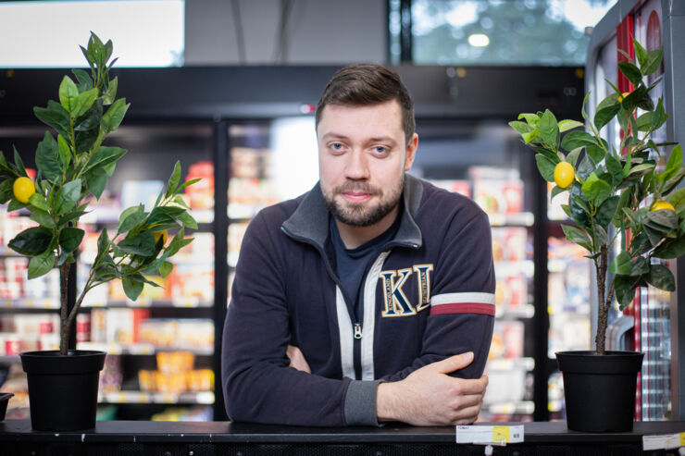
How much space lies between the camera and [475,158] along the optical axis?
149 inches

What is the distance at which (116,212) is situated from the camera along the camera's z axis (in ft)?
12.3

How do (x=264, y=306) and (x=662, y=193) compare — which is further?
(x=264, y=306)

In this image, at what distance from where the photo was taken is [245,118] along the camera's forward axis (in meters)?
3.34

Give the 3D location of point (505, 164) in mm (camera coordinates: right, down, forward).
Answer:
(950, -371, 3742)

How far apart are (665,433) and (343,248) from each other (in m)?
0.85

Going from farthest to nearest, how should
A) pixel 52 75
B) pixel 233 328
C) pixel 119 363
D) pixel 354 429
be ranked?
pixel 119 363
pixel 52 75
pixel 233 328
pixel 354 429

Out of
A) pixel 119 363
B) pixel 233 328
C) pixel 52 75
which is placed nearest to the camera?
pixel 233 328

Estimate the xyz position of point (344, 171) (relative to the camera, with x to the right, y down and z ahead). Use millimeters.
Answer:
(6, -135, 1540)

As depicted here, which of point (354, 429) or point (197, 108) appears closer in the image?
point (354, 429)

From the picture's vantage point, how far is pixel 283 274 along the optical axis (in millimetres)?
1674

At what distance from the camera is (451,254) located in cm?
161

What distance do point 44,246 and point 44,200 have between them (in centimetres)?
10

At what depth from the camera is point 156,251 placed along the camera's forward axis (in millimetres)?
1368

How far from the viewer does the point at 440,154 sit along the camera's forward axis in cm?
380

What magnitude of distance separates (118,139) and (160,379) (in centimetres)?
143

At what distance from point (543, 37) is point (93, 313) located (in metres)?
3.39

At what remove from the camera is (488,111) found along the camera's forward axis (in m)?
3.24

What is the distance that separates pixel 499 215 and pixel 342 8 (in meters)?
1.75

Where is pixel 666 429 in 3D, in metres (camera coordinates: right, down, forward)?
(0.67, 0.41, 1.32)

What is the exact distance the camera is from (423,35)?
4.36 metres

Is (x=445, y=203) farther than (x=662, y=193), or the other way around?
(x=445, y=203)

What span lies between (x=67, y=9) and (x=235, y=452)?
12.4 feet
